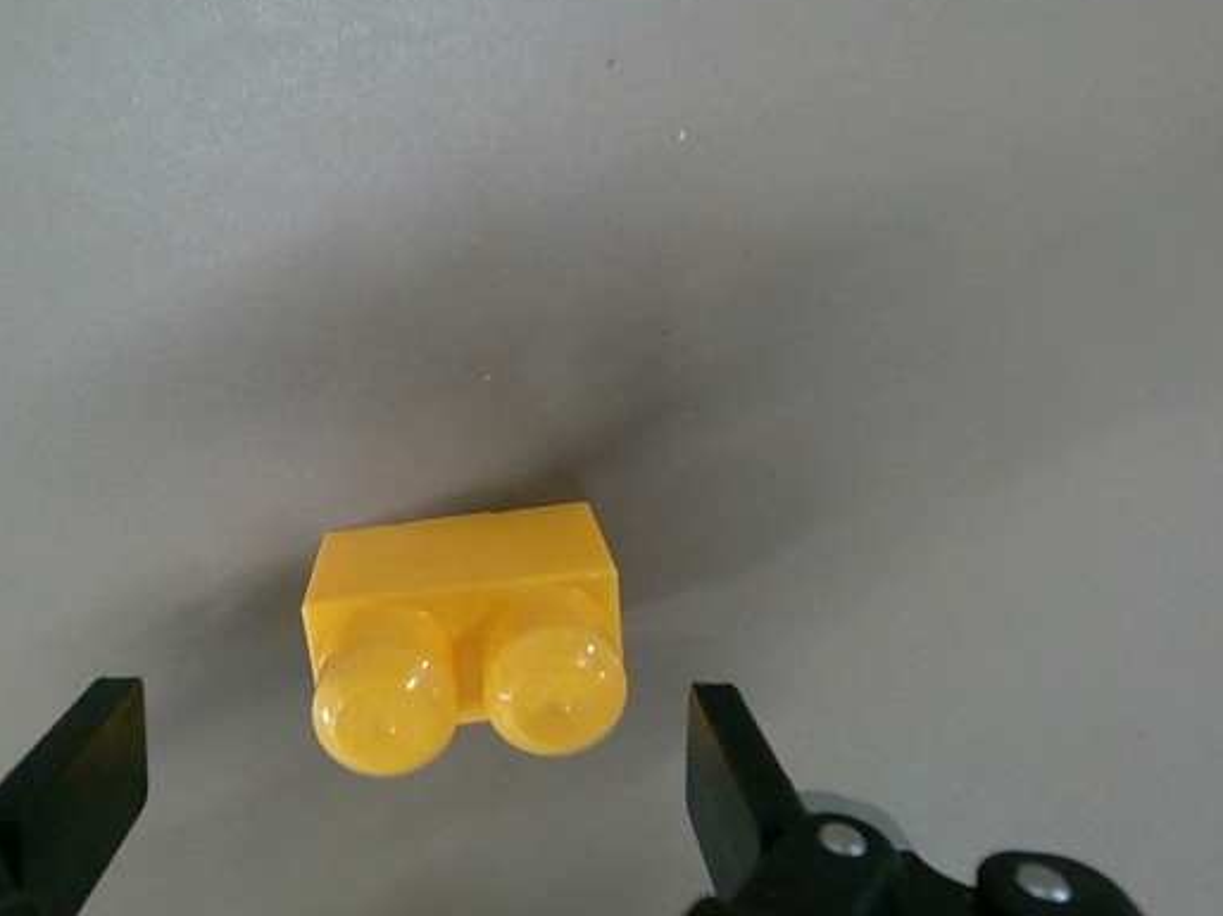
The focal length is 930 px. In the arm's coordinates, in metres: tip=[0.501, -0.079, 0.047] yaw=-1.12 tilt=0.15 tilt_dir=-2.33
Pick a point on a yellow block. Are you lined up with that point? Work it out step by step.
Yellow block: pixel (462, 638)
Spot straight below the gripper: (420, 698)
Offset right in the picture ≈ 0.008 m
Offset up in the picture ≈ 0.004 m
Picture right, in the arm's axes = (cos(yaw), sin(yaw)) = (cos(-1.12), sin(-1.12)) = (0.436, -0.900)
Picture up, in the arm's axes = (-sin(yaw), cos(yaw)) = (0.900, 0.436)
Move = offset right × picture right + offset up × picture up = 0.008 × (0.436, -0.900) + 0.004 × (0.900, 0.436) = (0.007, -0.005) m
New position = tip + move = (0.501, -0.079) + (0.007, -0.005) = (0.508, -0.084) m
Distance to move = √(0.007² + (-0.005)²) = 0.009 m
Lined up (within 0.02 m)? 0.009 < 0.02, so yes
